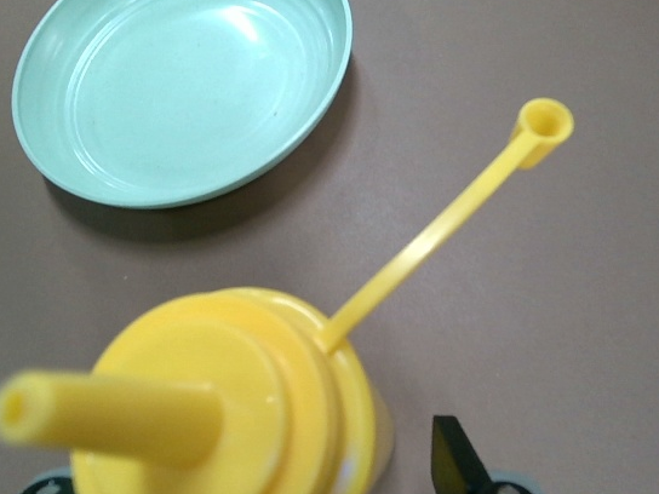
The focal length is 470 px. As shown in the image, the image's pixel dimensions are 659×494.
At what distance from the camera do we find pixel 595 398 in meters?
0.19

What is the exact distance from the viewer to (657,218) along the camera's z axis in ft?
0.71

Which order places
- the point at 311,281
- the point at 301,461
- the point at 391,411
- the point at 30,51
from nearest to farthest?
the point at 301,461 < the point at 391,411 < the point at 311,281 < the point at 30,51

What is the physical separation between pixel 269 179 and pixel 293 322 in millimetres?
174

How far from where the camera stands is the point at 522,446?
0.19 meters

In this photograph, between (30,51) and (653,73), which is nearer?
(653,73)

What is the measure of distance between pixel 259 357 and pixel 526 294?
6.80 inches

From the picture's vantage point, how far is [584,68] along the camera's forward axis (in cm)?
25.4

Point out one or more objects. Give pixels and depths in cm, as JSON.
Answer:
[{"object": "mint plate", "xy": [182, 85], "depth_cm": 28.3}]

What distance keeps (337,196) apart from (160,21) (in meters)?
0.18

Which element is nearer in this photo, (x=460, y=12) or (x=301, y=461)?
(x=301, y=461)

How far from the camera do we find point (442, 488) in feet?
0.43

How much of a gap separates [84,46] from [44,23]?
0.02 metres

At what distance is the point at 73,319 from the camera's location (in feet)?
0.79

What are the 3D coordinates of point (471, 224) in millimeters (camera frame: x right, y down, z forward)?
(69, -11, 228)

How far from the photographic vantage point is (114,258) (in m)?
0.25

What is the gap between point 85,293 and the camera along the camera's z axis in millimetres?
244

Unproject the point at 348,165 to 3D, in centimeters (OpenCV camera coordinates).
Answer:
(1.0, -4.3, 25.1)
